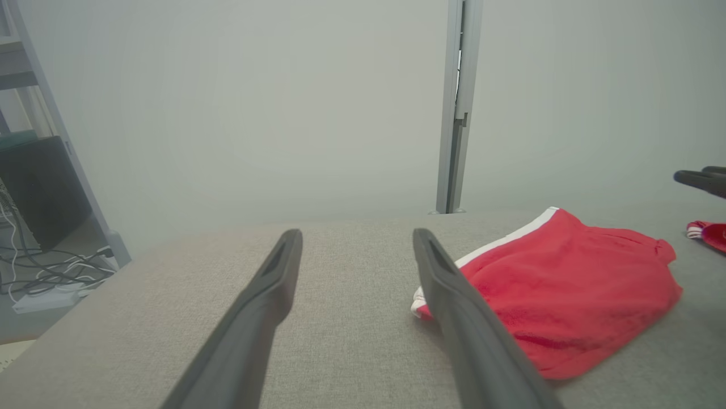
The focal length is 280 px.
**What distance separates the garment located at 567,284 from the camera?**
24.7 cm

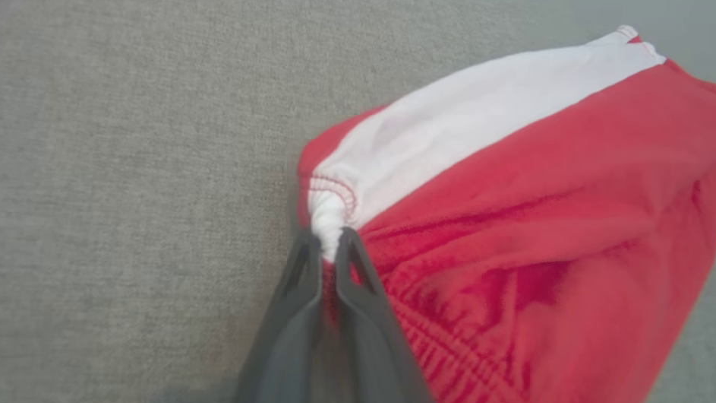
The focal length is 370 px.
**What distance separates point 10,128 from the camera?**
10.4 cm

